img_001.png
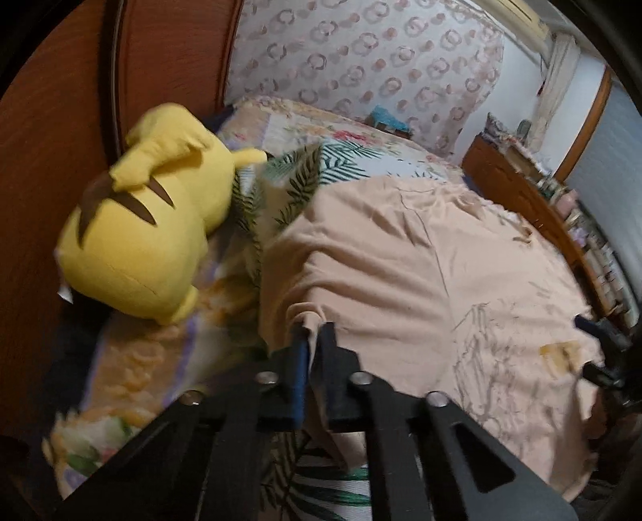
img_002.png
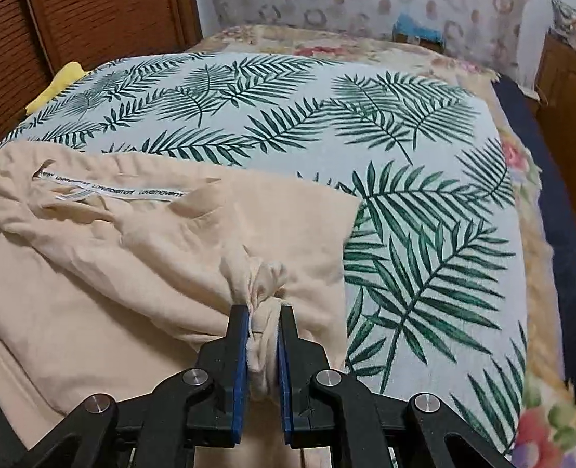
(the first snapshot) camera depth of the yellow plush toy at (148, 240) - 24 cm
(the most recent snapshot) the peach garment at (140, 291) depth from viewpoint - 15 cm
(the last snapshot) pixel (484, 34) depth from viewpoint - 139 cm
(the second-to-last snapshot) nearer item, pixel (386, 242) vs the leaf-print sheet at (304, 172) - Pixel (386, 242)
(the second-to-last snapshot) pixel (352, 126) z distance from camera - 112 cm
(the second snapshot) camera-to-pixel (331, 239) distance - 17 cm
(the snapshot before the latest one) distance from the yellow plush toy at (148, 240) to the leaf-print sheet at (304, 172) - 20 cm
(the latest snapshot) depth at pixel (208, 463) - 11 cm
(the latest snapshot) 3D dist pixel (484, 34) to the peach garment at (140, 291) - 214 cm
